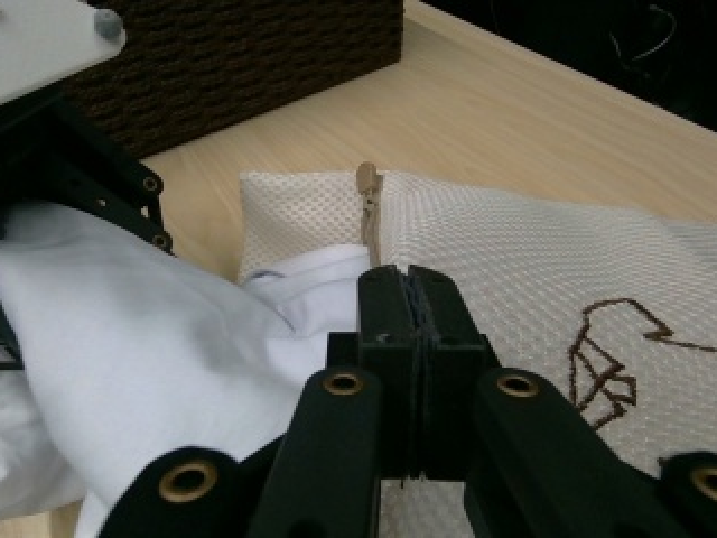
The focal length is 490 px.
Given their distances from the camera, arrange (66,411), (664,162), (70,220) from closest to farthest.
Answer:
(66,411) < (70,220) < (664,162)

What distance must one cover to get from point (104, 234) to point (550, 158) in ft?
1.012

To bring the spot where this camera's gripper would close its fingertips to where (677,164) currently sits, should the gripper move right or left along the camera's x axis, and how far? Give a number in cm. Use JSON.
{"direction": "right", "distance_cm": 22.1}

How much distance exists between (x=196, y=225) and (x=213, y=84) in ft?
0.397

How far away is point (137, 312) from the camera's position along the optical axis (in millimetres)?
137

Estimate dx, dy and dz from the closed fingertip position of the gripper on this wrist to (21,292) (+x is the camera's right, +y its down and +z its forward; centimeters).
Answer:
(-10.2, 0.0, 2.2)

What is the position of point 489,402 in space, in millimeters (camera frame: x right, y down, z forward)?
(18, 18, 66)

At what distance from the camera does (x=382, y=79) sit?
44.5cm

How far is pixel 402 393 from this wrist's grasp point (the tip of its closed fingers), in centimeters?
3.7

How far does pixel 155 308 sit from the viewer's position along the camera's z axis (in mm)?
140

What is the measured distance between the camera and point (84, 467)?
10.4cm

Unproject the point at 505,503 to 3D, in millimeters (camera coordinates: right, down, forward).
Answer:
(20, 31, 65)

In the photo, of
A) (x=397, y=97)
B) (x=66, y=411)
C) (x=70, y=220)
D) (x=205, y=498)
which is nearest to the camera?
(x=205, y=498)

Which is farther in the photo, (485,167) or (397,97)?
(397,97)

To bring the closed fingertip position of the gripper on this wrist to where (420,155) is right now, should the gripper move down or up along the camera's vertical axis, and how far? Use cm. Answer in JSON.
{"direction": "up", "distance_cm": 9.1}

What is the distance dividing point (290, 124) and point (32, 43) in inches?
11.74

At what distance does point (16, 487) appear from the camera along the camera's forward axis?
6.15 inches

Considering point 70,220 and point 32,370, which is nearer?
point 32,370

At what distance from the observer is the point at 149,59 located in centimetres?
33.1

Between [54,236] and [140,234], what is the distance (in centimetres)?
2.9

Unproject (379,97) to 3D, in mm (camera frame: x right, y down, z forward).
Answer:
(19, -149, 423)

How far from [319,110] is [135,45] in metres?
0.147

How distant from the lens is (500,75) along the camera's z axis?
44.4 centimetres

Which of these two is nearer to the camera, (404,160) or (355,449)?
(355,449)

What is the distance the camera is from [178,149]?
382mm

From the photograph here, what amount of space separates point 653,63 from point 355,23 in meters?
1.435

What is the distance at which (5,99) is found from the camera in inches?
4.19
